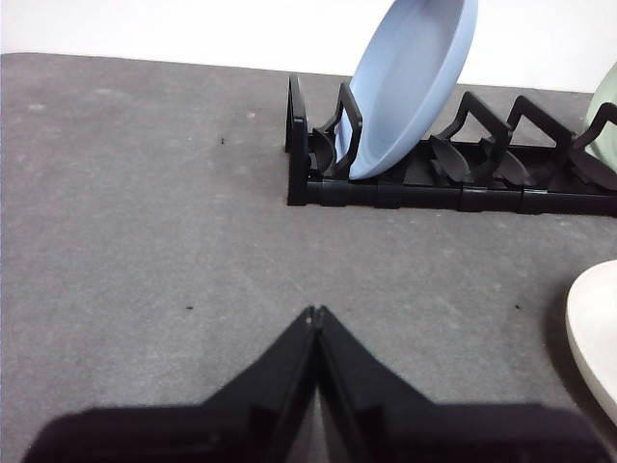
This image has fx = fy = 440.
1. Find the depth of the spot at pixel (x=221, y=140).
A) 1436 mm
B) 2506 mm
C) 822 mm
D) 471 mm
D
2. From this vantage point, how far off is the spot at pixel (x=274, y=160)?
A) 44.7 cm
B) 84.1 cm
A
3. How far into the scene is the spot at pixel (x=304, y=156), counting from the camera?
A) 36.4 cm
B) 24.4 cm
A
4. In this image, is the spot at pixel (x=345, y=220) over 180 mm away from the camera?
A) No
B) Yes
B
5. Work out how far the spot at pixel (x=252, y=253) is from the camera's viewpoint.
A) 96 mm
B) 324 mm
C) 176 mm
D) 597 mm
B
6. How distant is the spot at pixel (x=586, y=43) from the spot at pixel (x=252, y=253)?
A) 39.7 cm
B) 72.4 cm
B
